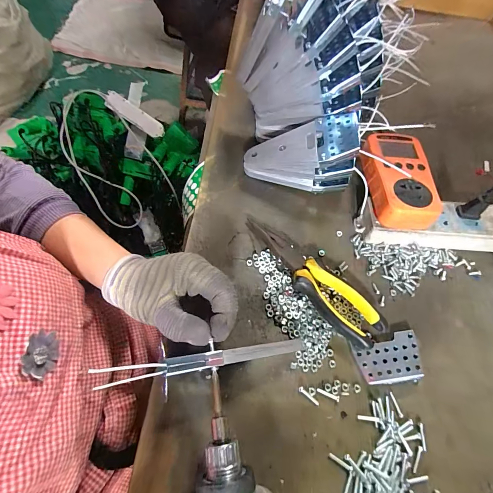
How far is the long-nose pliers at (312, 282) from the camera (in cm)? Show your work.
Edge pixels: (249, 216), (373, 346)
True size parallel to the image plane ≈ 20.4 cm
Size in pixels = √((373 - 249)² + (346 - 216)²) = 180 px
Focal length ≈ 290 px
Distance = focal length · true size / size in pixels = 290 · 20.4 / 180 = 32.9 cm
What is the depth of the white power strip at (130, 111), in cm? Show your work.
Edge pixels: (105, 95), (163, 135)
True size parallel to the image plane ≈ 22.3 cm
Size in pixels = √((163 - 105)² + (135 - 95)²) = 70 px
Distance = focal length · true size / size in pixels = 290 · 22.3 / 70 = 92.4 cm
